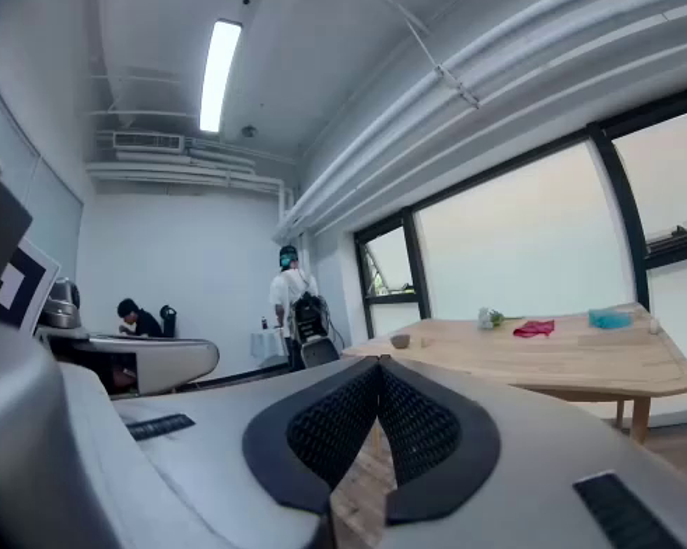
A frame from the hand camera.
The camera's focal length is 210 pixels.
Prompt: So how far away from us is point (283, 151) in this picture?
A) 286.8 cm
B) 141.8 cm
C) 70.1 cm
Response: A) 286.8 cm

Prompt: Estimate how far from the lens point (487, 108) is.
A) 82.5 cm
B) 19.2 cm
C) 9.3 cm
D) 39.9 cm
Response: A) 82.5 cm

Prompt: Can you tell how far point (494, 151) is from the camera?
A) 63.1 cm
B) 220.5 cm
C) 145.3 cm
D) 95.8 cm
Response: D) 95.8 cm

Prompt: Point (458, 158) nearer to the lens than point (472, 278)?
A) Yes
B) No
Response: A) Yes

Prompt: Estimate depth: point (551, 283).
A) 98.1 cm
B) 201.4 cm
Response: A) 98.1 cm

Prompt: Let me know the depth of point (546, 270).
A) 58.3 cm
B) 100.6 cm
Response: B) 100.6 cm

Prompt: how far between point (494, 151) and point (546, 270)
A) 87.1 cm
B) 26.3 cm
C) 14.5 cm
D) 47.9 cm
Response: A) 87.1 cm

